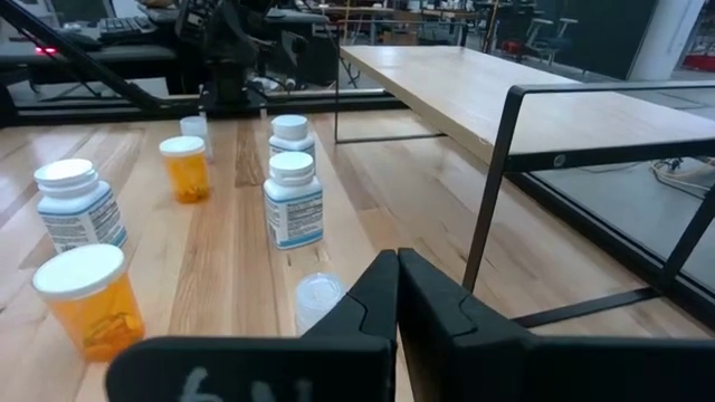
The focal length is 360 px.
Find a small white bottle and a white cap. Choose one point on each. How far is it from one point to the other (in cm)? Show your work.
Small white bottle: at (292, 139), depth: about 41.4 cm
White cap: at (85, 268), depth: about 21.5 cm
Offset across the image: about 14.2 cm
Depth offset = 41.4 - 21.5 = 19.9 cm
Straight-line distance = sqrt(offset across the image^2 + depth offset^2) = sqrt(14.2^2 + 19.9^2) = 24.4 cm
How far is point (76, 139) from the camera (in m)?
0.556
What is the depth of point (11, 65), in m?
0.635
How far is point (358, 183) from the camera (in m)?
0.470
